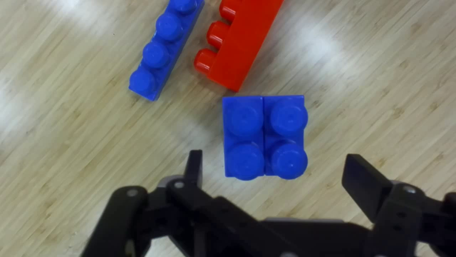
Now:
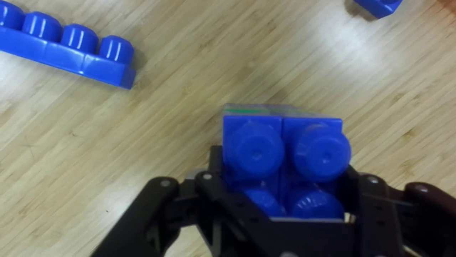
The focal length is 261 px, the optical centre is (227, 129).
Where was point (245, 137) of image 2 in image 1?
moved
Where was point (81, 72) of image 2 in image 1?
out of view
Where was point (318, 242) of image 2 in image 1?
on the gripper
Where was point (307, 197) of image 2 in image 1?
moved
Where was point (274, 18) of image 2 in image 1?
[75, 107]
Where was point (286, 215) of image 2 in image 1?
moved
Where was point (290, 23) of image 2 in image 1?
[87, 109]
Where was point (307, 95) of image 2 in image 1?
[112, 160]
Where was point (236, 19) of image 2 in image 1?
[45, 110]
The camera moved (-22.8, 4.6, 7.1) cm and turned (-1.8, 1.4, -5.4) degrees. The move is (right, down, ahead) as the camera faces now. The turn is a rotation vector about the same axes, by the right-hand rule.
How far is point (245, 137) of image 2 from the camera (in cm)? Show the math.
Match in image 1: it moved, so can't triangulate
Estimated depth ≈ 12.0 cm
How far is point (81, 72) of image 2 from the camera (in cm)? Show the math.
Match in image 1: out of view, so can't triangulate
Estimated depth ≈ 20.9 cm
